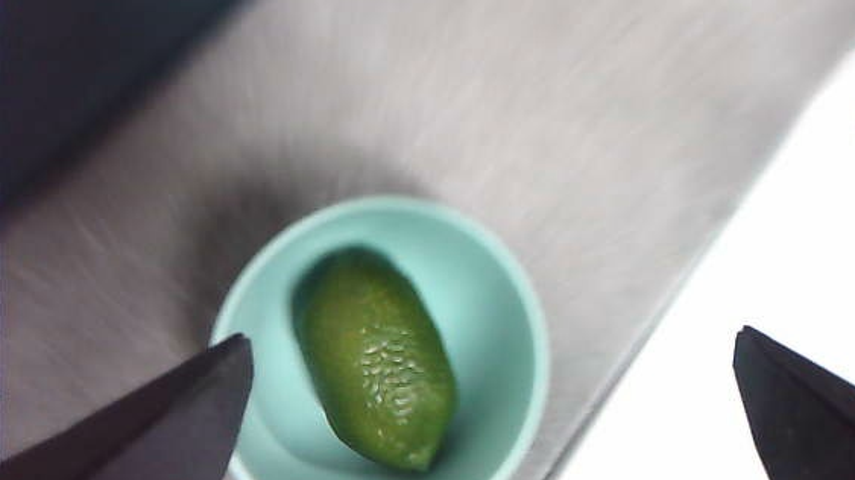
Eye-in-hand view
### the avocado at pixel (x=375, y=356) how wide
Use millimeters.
50 mm

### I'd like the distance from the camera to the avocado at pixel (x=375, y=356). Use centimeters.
25.5 cm

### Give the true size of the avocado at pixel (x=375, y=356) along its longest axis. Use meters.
0.089 m

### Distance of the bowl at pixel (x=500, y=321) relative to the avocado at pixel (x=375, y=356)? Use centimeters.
5.2 cm

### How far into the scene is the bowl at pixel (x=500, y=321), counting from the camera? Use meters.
0.277 m

